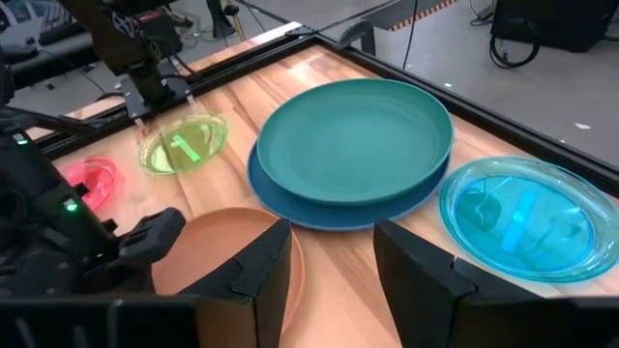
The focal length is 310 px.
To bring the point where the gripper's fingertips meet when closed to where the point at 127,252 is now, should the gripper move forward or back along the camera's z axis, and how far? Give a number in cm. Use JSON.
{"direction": "forward", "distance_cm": 13.2}

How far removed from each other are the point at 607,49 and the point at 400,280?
101.61 inches

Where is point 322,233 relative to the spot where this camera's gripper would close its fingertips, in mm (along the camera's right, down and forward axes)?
(7, 46, 246)

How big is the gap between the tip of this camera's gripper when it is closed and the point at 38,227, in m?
0.244

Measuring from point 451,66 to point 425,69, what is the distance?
6.42 inches

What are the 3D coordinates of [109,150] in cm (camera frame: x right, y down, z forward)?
(-35.3, -4.7, 56.1)

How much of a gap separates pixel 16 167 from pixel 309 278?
0.848 feet

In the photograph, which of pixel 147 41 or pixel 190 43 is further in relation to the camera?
pixel 190 43

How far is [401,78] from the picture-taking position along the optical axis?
52.2cm

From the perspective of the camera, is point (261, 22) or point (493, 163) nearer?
point (493, 163)

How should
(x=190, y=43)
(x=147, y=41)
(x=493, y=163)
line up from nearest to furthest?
(x=493, y=163) → (x=147, y=41) → (x=190, y=43)

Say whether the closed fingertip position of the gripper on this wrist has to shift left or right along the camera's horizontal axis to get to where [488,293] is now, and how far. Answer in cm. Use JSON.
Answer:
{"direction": "right", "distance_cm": 2.4}

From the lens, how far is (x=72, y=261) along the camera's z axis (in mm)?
241

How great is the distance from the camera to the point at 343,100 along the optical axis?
1.619 feet

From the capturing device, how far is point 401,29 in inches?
101.18

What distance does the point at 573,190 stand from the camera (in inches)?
12.82

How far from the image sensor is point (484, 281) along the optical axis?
6.4 centimetres

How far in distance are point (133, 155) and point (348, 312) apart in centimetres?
44.7

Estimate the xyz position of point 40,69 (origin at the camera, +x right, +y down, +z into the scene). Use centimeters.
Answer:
(-72.1, -29.1, 84.3)

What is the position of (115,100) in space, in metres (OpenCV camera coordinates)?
(-0.426, -0.170, 0.696)

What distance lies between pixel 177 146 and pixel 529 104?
1811 mm

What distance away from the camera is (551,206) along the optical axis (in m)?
0.322

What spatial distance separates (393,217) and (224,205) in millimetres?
215

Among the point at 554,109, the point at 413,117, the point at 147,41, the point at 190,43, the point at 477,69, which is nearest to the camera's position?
the point at 413,117

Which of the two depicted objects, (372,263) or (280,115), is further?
(280,115)

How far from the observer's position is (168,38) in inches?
119.28

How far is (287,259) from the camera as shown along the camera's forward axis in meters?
0.092
